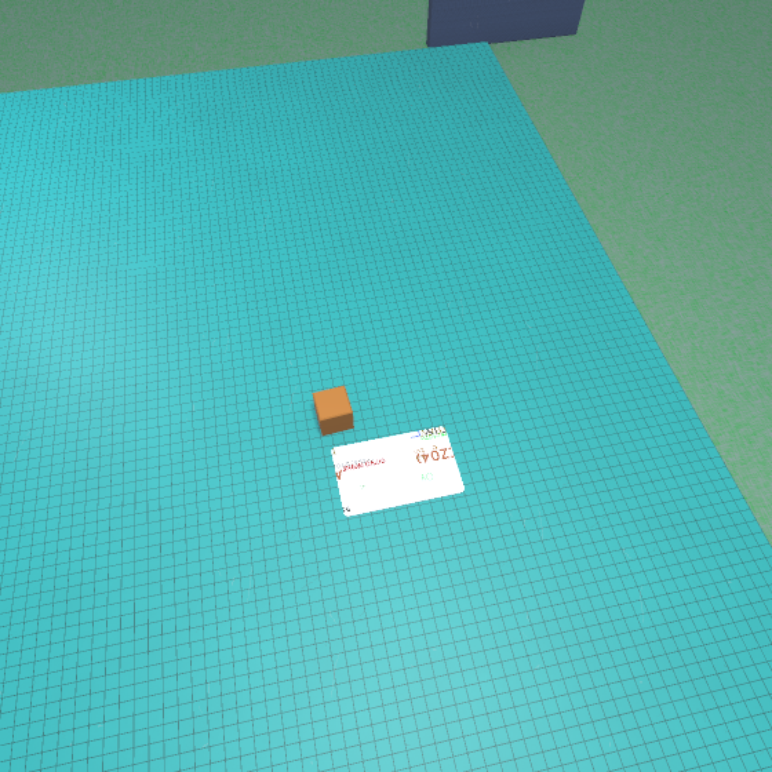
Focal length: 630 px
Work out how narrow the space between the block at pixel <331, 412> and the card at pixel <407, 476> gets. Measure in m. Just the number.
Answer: 0.011
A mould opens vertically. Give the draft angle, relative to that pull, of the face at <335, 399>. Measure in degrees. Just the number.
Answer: 90
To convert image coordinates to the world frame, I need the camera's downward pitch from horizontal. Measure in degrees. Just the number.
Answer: 57
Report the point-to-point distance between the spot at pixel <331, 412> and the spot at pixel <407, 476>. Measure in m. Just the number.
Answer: 0.070
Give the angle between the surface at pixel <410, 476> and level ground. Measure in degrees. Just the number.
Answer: 0
